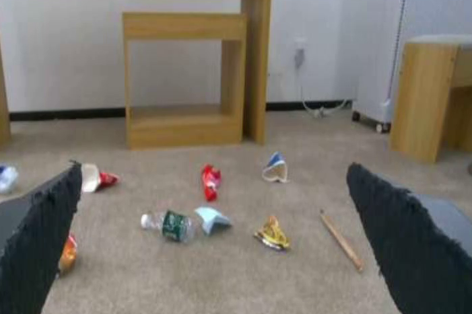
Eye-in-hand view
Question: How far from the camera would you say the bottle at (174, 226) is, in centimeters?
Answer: 90.5

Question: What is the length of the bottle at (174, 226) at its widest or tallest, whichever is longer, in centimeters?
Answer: 16.6

